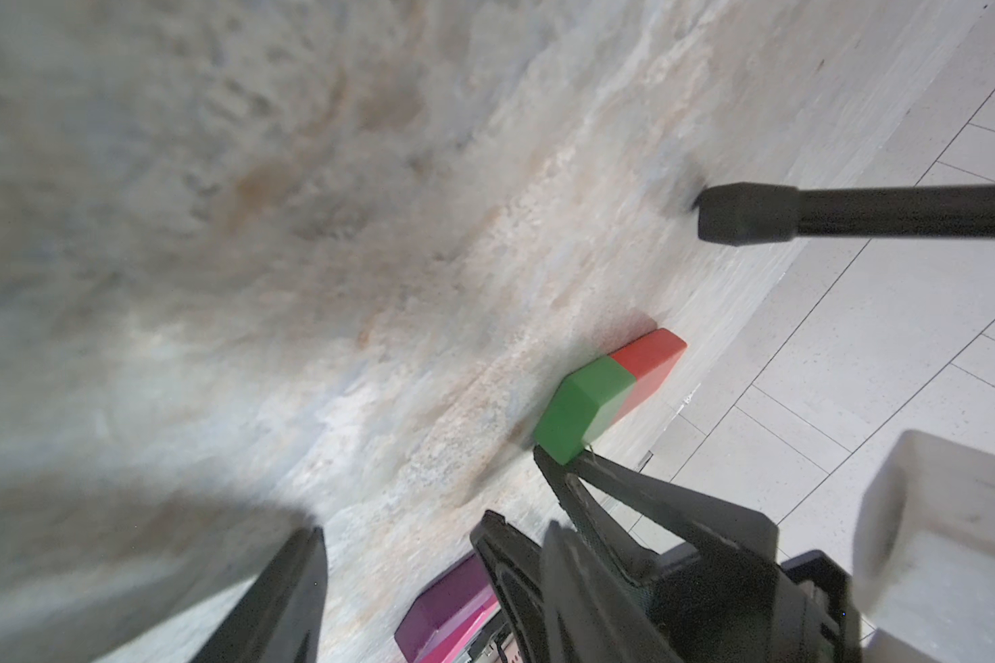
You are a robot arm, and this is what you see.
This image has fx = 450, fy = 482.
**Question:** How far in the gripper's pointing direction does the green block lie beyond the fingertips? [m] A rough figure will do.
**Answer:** 0.06 m.

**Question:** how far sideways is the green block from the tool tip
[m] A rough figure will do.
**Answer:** 0.05 m right.

